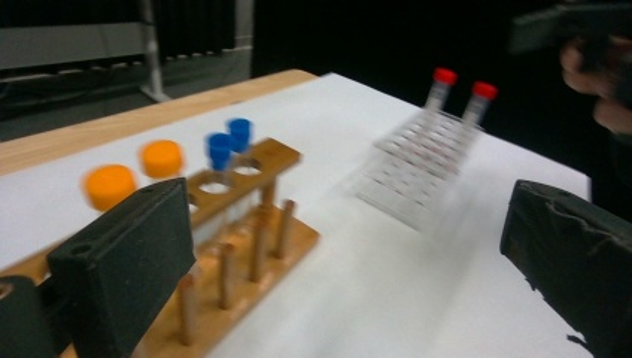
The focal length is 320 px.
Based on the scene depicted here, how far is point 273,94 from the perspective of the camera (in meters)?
0.564

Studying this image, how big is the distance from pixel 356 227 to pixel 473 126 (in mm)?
201

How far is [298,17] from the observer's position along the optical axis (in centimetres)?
137.4

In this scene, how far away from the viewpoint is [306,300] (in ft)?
0.831

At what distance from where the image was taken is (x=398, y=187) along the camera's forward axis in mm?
390

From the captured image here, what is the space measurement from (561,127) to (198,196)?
0.909 meters

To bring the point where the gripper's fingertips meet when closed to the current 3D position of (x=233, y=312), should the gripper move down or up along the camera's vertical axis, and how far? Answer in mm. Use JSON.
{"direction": "down", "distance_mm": 83}

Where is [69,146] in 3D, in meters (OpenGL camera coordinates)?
(-0.297, 0.039, -0.387)

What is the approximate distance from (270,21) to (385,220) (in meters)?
1.344

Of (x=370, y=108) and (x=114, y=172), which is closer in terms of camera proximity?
(x=114, y=172)

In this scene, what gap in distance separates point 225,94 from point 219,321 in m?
0.449

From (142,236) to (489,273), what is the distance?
32.3 centimetres

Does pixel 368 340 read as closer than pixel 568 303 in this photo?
No

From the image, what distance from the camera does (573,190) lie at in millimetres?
466

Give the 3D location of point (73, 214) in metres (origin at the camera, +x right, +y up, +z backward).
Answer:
(-0.213, -0.030, -0.283)

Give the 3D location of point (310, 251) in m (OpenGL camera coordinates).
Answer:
(-0.005, -0.064, -0.291)

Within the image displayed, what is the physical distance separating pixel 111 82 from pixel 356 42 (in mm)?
1485

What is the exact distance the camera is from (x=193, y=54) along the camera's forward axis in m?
2.337

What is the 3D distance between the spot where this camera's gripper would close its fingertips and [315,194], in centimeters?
24.8

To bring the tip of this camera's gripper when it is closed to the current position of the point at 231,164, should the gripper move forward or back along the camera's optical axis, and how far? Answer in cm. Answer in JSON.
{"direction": "forward", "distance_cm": 8.9}

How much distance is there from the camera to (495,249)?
33.6cm

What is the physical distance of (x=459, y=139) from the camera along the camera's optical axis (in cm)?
37.8

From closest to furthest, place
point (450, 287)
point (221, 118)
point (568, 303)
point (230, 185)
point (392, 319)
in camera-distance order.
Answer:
point (568, 303) < point (230, 185) < point (392, 319) < point (450, 287) < point (221, 118)

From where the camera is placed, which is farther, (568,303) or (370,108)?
(370,108)

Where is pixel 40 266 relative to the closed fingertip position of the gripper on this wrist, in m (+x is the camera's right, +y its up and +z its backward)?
(-0.131, -0.031, -0.028)

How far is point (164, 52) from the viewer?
2159mm

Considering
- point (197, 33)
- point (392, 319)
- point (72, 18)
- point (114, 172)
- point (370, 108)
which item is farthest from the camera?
point (197, 33)
